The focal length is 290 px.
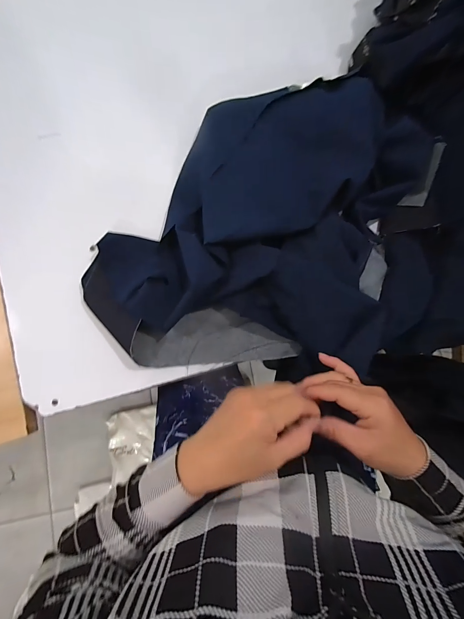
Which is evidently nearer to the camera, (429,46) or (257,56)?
(429,46)

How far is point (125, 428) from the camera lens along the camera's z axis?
3.491 ft

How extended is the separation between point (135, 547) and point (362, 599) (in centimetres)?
18.9

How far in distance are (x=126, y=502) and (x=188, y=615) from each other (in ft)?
0.397

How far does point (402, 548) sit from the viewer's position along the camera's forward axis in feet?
0.721

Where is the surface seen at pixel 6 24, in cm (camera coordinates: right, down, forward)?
(-37.1, -46.9, 47.8)

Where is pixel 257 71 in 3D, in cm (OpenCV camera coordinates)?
(4.8, -45.0, 54.8)

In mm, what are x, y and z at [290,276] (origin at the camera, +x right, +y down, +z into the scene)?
(79, -44, 389)

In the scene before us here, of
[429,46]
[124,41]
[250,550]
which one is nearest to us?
[250,550]

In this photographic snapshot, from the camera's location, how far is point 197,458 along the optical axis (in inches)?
9.86

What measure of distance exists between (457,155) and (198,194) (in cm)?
35.8

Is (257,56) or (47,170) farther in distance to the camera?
(257,56)

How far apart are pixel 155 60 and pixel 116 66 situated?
0.072 m

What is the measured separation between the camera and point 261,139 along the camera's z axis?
15.36 inches

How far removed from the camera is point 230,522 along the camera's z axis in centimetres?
22.5

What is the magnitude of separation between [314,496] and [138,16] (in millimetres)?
780

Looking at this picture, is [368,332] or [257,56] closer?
[368,332]

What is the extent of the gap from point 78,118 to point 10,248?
10.16 inches

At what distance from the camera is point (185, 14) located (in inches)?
21.32

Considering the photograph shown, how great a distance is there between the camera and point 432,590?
0.194 m

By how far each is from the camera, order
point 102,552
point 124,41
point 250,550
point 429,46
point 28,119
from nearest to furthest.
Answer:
point 250,550, point 102,552, point 429,46, point 28,119, point 124,41

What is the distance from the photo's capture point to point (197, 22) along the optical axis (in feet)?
1.790

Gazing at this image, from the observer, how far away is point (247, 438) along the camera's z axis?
236 mm
